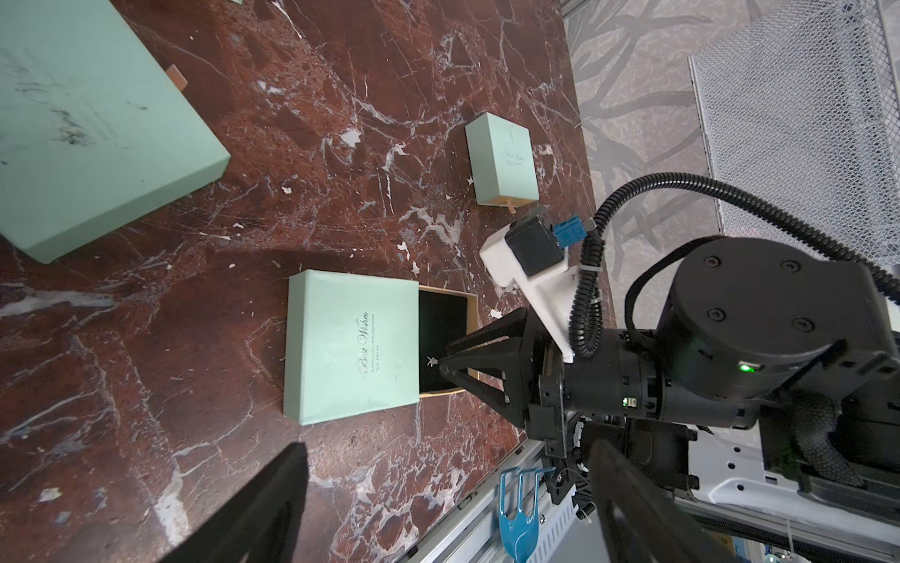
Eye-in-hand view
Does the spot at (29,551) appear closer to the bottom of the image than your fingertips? yes
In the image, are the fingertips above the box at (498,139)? no
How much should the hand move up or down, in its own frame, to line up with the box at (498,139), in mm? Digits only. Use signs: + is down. -59
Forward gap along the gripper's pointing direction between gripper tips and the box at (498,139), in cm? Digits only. 34.4
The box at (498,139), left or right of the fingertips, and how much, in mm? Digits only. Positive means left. -60
